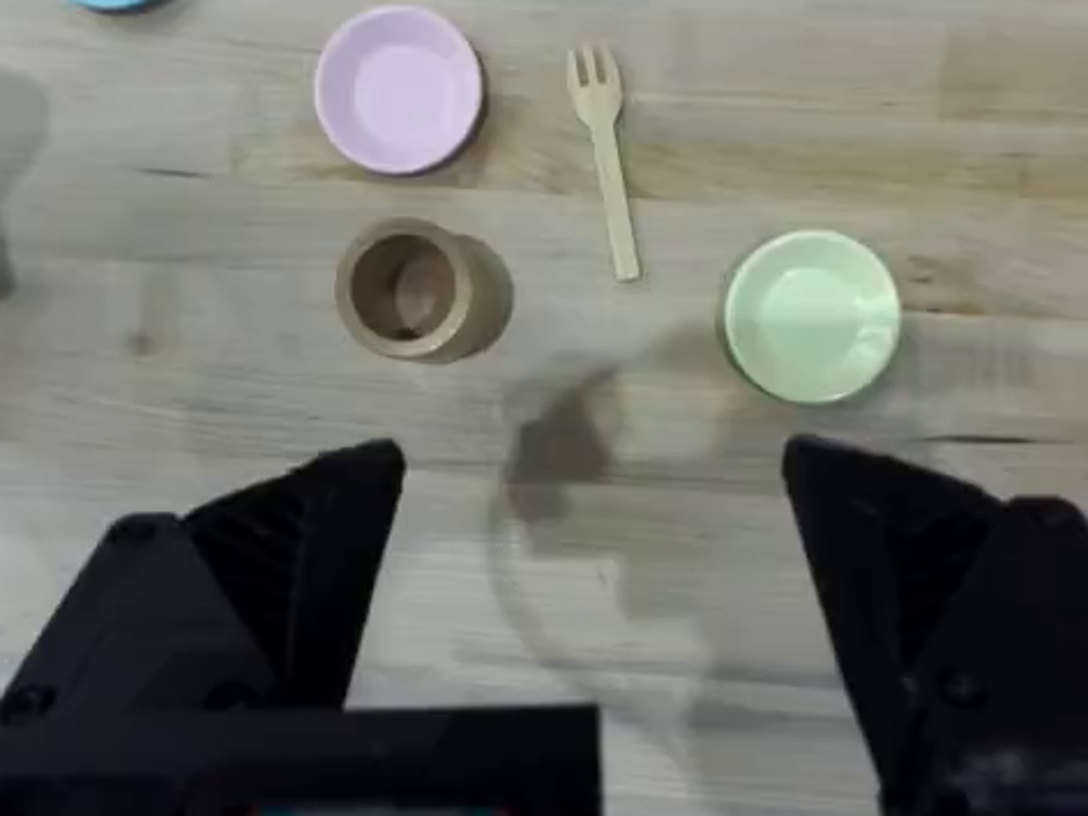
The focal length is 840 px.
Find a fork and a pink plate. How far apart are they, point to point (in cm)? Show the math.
Fork: pixel (593, 77), depth ~ 39.8 cm
Pink plate: pixel (399, 77), depth ~ 39.9 cm
Gap in the image plane ~ 9.2 cm
Depth gap = 39.9 - 39.8 = 0.1 cm
Straight-line distance = sqrt(gap in the image plane**2 + depth gap**2) = sqrt(9.2**2 + 0.1**2) = 9.2 cm
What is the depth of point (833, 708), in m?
0.396
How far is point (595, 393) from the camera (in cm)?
40.1
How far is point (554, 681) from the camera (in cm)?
40.2
